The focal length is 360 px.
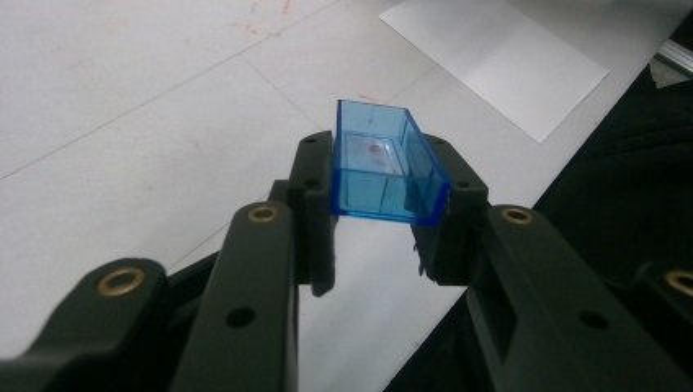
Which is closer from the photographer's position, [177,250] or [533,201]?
[177,250]

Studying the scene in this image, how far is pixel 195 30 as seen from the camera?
0.773ft

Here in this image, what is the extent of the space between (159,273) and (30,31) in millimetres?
250

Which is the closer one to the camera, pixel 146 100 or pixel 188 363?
pixel 188 363

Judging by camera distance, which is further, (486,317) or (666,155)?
(666,155)

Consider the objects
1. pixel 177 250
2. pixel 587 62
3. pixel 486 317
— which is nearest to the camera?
pixel 486 317

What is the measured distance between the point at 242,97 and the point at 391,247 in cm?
12.6

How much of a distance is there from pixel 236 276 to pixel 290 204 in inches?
1.08

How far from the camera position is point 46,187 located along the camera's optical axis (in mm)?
174

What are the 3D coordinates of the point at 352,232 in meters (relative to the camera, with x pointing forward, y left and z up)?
(0.184, -0.004, -0.020)

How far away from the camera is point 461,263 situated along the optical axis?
93 mm

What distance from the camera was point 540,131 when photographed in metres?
0.23

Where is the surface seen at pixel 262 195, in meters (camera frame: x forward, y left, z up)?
(0.188, 0.044, 0.000)

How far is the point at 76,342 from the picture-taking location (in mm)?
49

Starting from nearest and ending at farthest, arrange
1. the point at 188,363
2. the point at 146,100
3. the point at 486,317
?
the point at 188,363 → the point at 486,317 → the point at 146,100

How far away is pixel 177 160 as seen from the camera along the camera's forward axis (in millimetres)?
190

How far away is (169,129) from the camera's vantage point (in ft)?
0.65

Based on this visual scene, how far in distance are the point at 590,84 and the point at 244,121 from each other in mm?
249

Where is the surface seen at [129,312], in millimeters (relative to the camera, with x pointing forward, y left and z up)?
(54, 33, -18)

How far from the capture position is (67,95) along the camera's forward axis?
0.20 meters

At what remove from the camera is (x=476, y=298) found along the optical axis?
0.278ft

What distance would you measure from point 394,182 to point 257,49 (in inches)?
7.30

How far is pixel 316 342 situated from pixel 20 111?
201 millimetres
